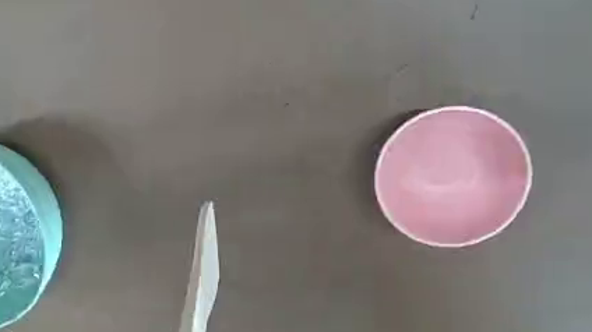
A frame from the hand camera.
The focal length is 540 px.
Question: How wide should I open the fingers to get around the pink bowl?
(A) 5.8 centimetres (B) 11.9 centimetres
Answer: B

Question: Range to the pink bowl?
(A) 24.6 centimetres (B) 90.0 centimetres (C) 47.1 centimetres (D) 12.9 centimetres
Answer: C

